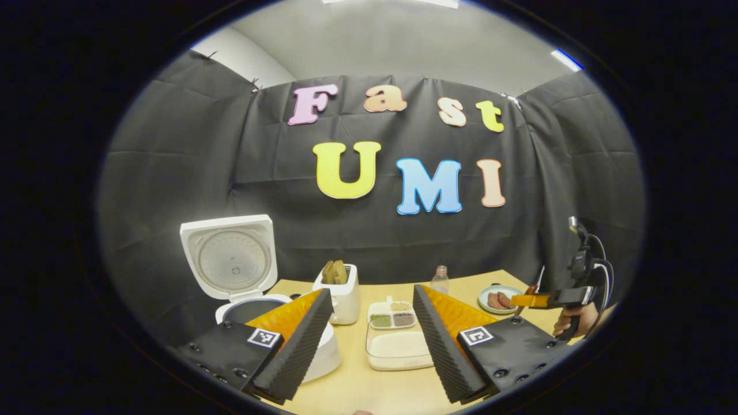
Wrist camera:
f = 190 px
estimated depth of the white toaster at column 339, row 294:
510 mm.
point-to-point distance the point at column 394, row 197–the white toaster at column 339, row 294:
612 mm.
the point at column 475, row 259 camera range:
969 mm.
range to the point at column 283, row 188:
924 mm.
